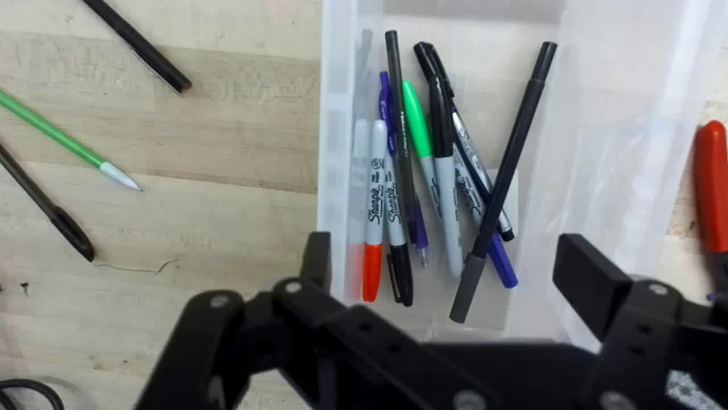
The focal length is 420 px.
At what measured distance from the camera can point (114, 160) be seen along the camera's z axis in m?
0.310

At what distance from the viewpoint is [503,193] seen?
27.2cm

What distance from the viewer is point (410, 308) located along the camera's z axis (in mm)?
319

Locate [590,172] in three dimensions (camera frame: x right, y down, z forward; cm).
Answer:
(11.4, -1.7, 21.4)

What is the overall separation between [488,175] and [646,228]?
121 mm

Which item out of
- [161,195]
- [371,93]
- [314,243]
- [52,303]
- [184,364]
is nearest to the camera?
[184,364]

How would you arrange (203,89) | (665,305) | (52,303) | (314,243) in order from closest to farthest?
(665,305) → (314,243) → (203,89) → (52,303)

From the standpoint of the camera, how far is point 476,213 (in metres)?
0.284

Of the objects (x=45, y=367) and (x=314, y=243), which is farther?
(x=45, y=367)

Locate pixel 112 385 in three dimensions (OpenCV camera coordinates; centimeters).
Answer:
(-22.6, 15.9, 37.2)

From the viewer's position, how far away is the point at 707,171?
27.2 centimetres

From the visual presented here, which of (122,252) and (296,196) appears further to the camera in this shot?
(122,252)

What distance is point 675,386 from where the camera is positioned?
0.302 metres

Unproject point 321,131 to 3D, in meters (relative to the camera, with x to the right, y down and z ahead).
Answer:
(-0.019, -0.031, 0.171)

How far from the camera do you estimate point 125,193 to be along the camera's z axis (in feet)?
1.040

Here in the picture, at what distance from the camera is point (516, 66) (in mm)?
267

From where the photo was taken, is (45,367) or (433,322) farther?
(45,367)

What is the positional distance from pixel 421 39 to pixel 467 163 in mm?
85

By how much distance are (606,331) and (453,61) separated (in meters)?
0.193

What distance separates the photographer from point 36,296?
0.351 m

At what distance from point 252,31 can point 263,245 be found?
0.152m

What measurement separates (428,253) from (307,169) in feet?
0.351

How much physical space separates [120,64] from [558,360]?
1.047 feet
